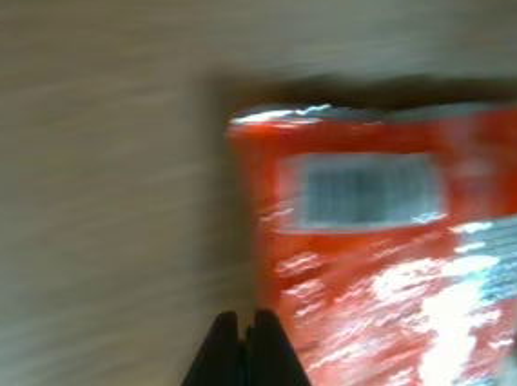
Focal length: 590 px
To fit around the barcode label at 365,189, the fingers should spread 21 mm.
The camera is separated from the barcode label at 365,189 by 166 mm.
In real life, the barcode label at 365,189 is about 42 mm long.
